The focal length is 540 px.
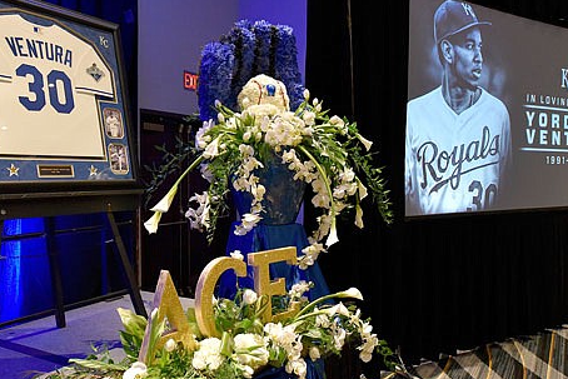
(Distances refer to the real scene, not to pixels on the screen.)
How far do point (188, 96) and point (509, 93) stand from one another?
90.8 inches

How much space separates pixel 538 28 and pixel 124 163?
2.84 m

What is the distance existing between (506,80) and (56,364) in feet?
9.57

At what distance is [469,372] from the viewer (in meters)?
2.95

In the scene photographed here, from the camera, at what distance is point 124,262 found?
2.19 metres

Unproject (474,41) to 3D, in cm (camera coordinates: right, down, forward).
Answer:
(113, -87, 320)

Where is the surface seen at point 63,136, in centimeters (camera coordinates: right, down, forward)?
(-82, -20, 202)

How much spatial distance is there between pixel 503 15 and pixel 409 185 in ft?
4.34

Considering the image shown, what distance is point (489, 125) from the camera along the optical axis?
3.28m

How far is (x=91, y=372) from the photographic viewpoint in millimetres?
1149

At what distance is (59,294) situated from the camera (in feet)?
8.08

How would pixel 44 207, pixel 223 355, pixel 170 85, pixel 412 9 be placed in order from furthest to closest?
pixel 170 85 > pixel 412 9 > pixel 44 207 > pixel 223 355

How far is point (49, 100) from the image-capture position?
1.99 metres

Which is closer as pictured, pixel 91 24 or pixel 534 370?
pixel 91 24

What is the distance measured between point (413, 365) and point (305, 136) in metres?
1.95

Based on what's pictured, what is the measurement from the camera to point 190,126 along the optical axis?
4106 mm

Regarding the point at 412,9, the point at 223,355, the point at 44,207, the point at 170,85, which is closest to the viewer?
the point at 223,355

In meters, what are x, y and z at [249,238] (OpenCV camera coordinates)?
(-0.11, 0.15, 1.72)

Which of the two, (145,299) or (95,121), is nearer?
(95,121)

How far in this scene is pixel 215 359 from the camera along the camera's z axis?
110 centimetres

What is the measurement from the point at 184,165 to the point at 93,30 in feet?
7.51

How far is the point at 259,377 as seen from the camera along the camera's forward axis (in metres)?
1.27

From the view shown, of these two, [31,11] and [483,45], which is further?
[483,45]
